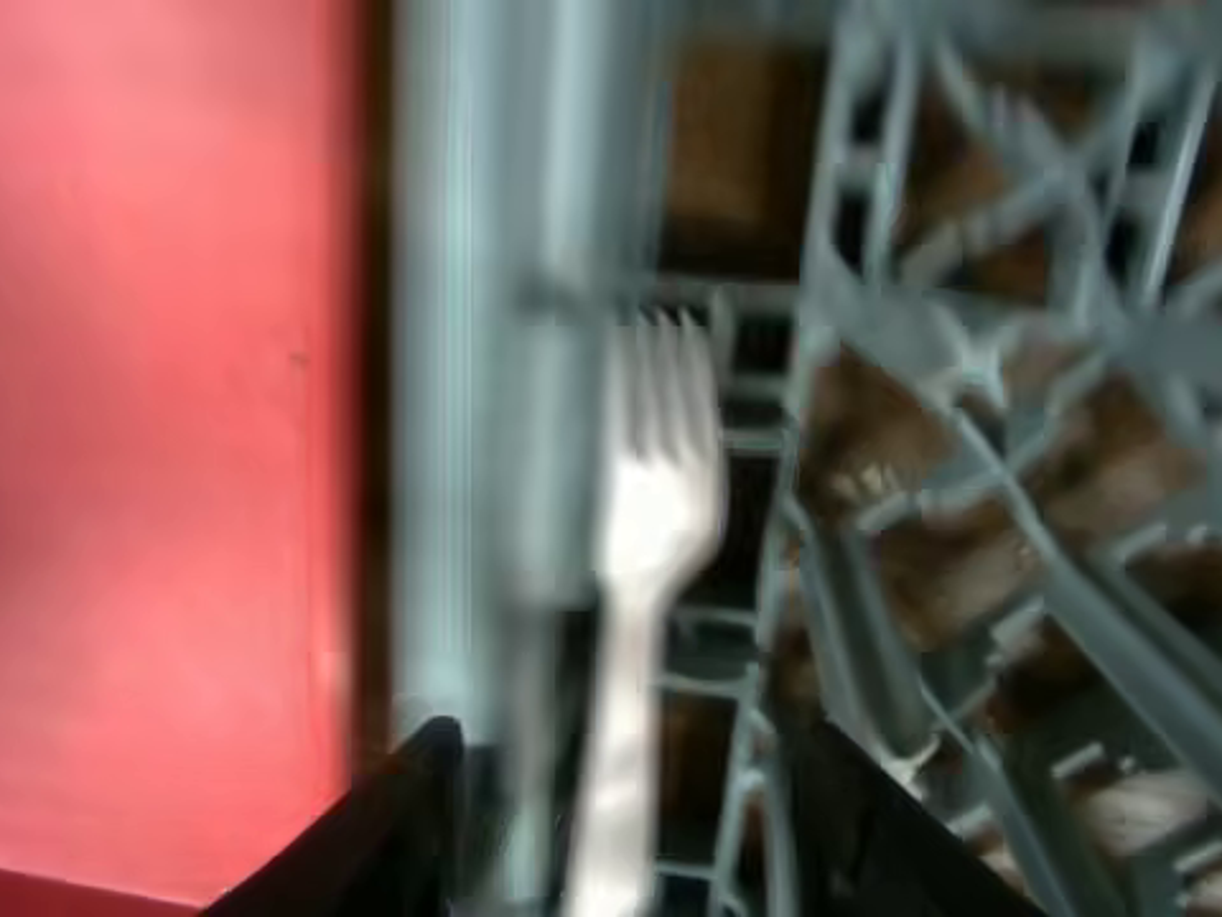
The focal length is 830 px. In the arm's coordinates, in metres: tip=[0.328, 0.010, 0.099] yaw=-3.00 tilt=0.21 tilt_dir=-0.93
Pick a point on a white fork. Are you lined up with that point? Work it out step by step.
White fork: pixel (650, 551)
Going straight down, the gripper lands at: (661, 574)
Offset right in the image ≈ -0.001 m
Offset up in the image ≈ 0.004 m
Image right, in the arm's axes = (cos(yaw), sin(yaw)) = (cos(-3.00), sin(-3.00)) = (-0.990, -0.141)
Image up, in the arm's axes = (-sin(yaw), cos(yaw)) = (0.141, -0.990)
Move = offset right * image right + offset up * image up = -0.001 * (-0.990, -0.141) + 0.004 * (0.141, -0.990) = (0.002, -0.004) m
Goal = tip + move = (0.328, 0.010) + (0.002, -0.004) = (0.330, 0.006) m
Distance to move = sqrt(0.002^2 + (-0.004)^2) = 0.004 m
Lined up (within 0.02 m)? 0.004 < 0.02, so yes
